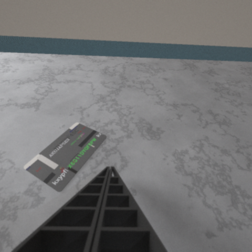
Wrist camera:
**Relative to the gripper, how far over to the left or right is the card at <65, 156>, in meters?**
Left 0.054 m

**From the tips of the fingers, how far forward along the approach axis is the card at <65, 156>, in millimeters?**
21 mm

